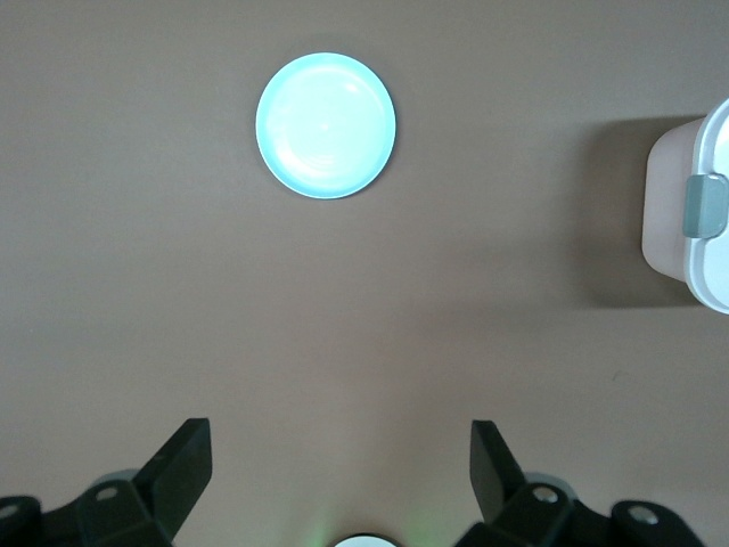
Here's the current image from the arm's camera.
Is point column 456, row 489 nearer the camera than point column 508, row 106 is? nope
Estimate the distance from the camera to point column 139, row 32. In inches, please. Tell me briefly. Maybe 23.0 in.
Estimate how far from the lens point column 190, row 96 is. In inches, please. Tell me briefly. 23.5 in from the camera.
what depth is point column 633, row 359 at
In inches, please. Tell me briefly. Around 25.3 in.
Estimate how far from the lens point column 346, row 23 is. In inches, please. Tell me briefly. 22.6 in or so.
Length of the straight line joining point column 508, row 106 and point column 565, row 312 (inches)? Answer in a sentence. They're about 11.8 in apart.
Could you estimate how far point column 565, row 312 is from the camera (inches)? Tell me briefly. Depth: 25.0 in.
